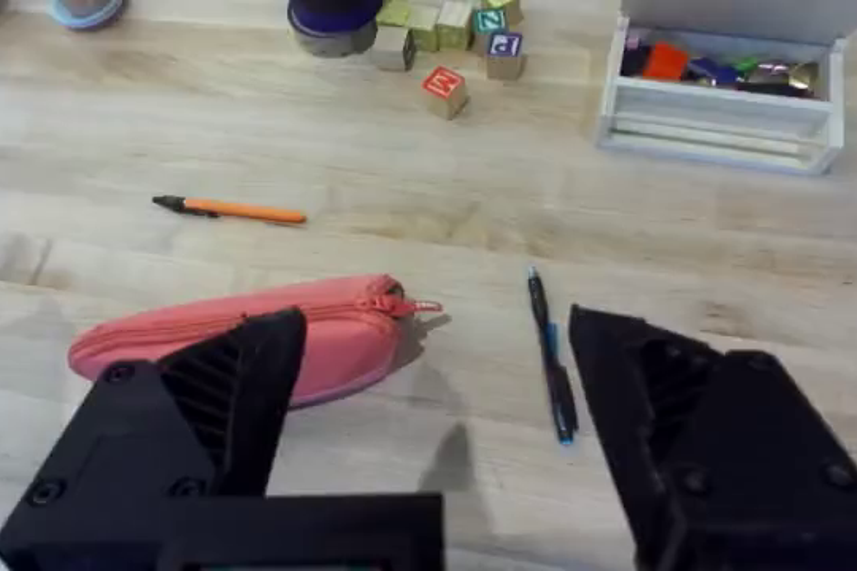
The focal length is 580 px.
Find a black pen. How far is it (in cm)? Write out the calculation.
Location: (559, 389)
Endpoints: (537, 272), (570, 443)
Apparent size = √((570 − 537)² + (443 − 272)²) = 174 px
Actual size ≈ 13.2 cm
Depth = focal length × actual size ÷ apparent size = 580 × 13.2 ÷ 174 = 44.0 cm
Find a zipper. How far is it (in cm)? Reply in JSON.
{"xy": [386, 306], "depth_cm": 39.3}
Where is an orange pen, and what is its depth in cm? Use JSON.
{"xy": [199, 206], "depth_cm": 52.1}
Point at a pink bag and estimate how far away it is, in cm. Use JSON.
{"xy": [351, 306], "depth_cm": 38.9}
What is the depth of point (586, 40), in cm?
56.5
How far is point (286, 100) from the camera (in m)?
0.572
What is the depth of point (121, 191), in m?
0.548
